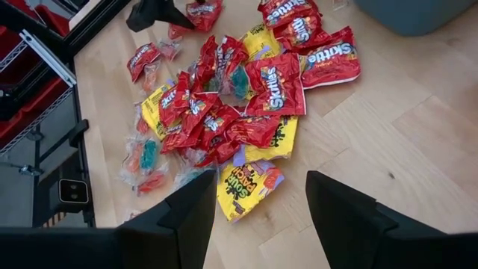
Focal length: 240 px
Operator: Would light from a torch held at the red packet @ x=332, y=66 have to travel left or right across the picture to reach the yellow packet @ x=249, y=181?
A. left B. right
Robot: A. left
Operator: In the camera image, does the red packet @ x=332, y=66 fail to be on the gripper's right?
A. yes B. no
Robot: B. no
